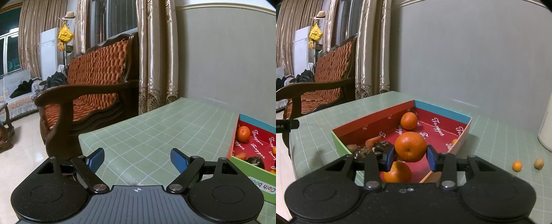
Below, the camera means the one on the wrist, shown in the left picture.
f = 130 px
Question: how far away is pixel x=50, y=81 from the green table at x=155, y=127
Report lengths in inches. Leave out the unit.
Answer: 74.0

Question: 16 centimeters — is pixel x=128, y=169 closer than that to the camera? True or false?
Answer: false

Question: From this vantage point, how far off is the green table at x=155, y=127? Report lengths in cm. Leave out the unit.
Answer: 35.5

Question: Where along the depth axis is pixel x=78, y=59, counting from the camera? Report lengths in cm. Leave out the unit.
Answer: 145.8

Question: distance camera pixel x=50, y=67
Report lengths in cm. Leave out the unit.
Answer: 213.6

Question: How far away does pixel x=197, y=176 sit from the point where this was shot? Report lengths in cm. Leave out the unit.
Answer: 7.5

